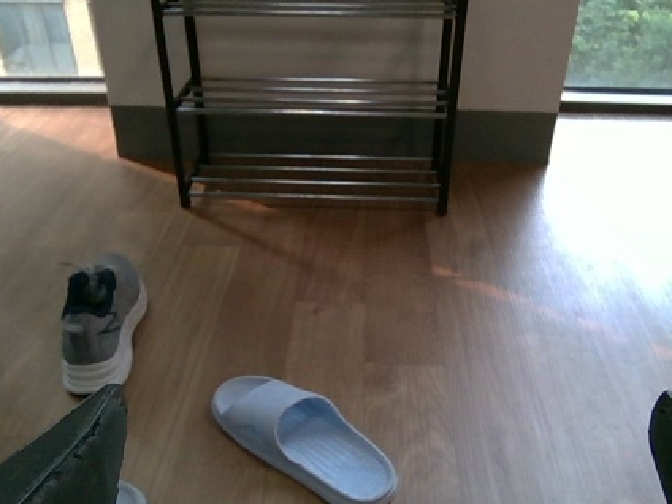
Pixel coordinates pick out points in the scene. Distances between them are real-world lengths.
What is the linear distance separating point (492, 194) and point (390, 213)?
0.224 metres

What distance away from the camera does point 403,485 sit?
0.686m

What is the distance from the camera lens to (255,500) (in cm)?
67.2

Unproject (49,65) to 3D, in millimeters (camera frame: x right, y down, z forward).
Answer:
(-802, -522, 1775)

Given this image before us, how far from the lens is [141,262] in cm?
105.1

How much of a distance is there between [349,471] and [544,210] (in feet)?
2.376

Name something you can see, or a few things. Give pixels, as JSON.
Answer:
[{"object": "shoe rack", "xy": [305, 38]}]

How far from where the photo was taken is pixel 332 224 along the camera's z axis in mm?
1152

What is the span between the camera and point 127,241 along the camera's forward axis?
1.104 meters

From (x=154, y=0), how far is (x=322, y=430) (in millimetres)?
819

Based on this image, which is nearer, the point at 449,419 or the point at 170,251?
the point at 449,419

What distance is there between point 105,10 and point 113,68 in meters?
0.115

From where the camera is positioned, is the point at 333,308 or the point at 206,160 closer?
the point at 333,308

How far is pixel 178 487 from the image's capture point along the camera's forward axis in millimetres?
684

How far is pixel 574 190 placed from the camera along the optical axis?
1273 millimetres

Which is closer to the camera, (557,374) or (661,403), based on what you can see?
(661,403)

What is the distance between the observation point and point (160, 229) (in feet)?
3.742

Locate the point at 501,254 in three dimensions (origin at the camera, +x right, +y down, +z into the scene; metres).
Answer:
(0.282, 0.005, 1.073)
